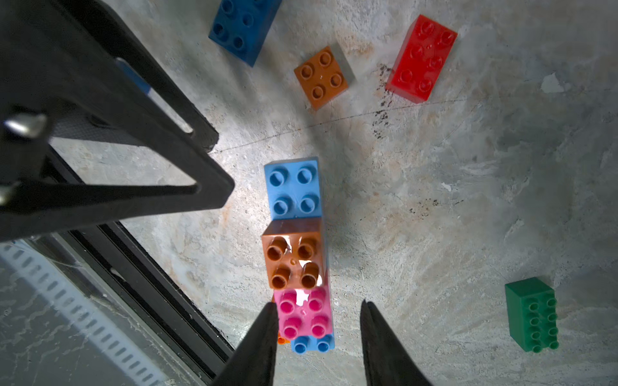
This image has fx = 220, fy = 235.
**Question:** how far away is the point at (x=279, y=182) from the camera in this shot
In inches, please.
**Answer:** 5.0

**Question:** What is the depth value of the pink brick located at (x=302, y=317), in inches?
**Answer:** 4.9

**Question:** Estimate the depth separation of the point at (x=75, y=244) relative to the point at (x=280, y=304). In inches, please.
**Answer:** 4.2

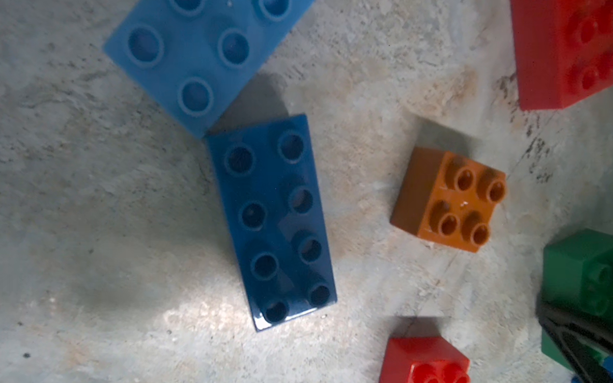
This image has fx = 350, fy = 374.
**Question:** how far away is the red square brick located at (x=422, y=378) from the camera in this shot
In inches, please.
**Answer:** 5.7

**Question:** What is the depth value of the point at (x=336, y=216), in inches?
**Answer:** 5.6

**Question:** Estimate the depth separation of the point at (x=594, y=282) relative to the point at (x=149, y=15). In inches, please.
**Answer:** 3.1

